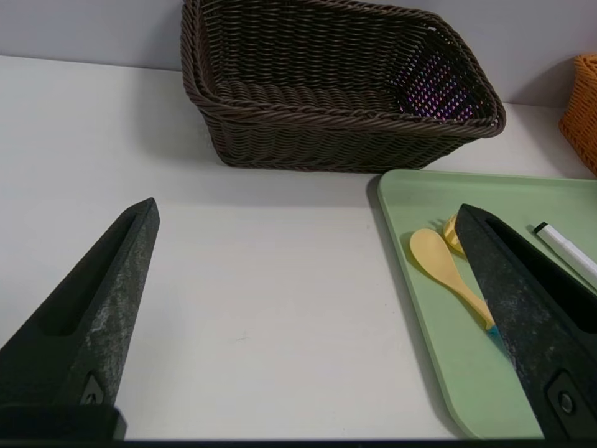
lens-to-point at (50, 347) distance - 3 inches
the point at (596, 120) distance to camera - 20 inches
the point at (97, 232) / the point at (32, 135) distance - 5 inches
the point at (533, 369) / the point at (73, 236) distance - 13 inches
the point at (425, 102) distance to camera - 19 inches
